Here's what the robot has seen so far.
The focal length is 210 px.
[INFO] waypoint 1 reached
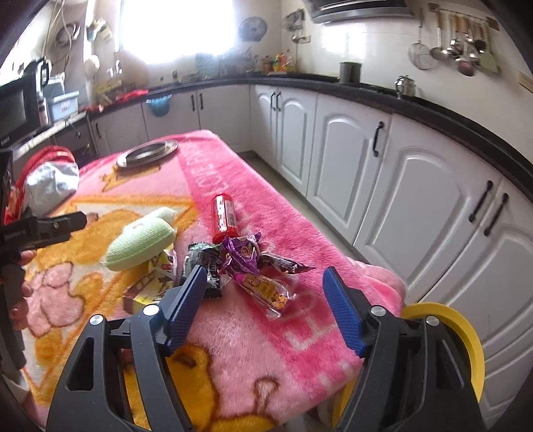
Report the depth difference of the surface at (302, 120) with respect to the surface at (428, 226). 468 mm
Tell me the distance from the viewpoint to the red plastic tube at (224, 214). 268 mm
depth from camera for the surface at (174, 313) 73 mm
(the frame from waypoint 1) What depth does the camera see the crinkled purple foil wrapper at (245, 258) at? 205 mm
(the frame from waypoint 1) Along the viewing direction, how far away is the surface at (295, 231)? 278 mm
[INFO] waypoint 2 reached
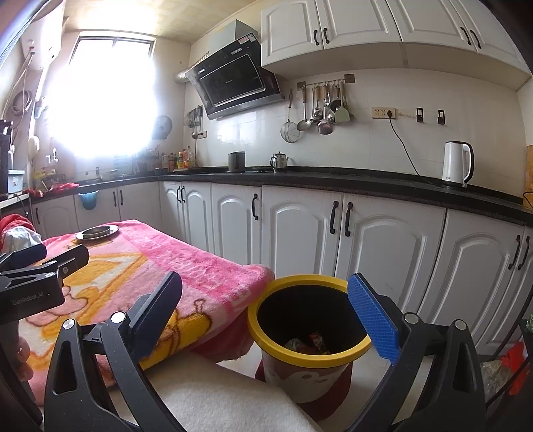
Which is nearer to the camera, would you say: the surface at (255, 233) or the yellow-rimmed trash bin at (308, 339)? the yellow-rimmed trash bin at (308, 339)
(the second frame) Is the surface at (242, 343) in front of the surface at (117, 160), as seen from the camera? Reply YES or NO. YES
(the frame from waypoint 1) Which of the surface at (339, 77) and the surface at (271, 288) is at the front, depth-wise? the surface at (271, 288)
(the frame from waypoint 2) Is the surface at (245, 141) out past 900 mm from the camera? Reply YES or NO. YES
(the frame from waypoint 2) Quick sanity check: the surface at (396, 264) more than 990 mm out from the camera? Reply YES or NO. NO
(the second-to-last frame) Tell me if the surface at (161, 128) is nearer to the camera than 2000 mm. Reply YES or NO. YES
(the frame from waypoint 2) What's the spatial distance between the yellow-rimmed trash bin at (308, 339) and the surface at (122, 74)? 2886 mm
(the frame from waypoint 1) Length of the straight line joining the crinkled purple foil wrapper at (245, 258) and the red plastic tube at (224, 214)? 84 mm
